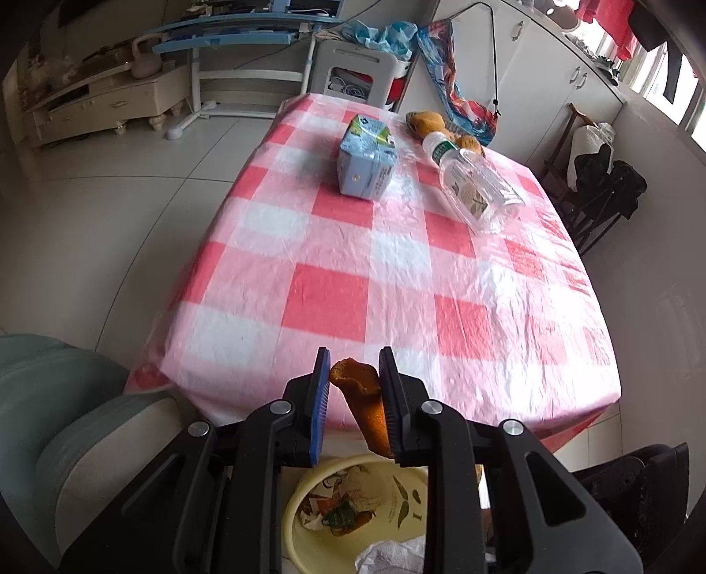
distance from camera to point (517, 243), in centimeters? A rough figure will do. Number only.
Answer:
29
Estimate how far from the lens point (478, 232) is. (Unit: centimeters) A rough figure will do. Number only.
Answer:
28
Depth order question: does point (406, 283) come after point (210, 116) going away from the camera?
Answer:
Nope
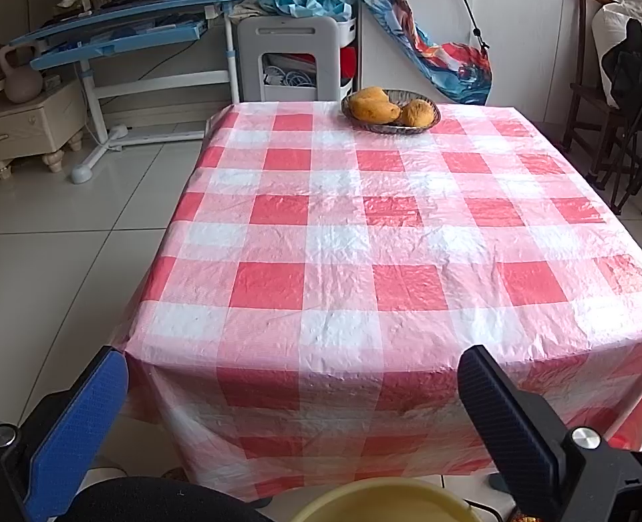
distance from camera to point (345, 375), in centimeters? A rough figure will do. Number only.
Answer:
27
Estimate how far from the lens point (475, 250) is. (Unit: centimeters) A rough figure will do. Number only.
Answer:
36
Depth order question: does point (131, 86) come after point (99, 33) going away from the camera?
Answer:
Yep
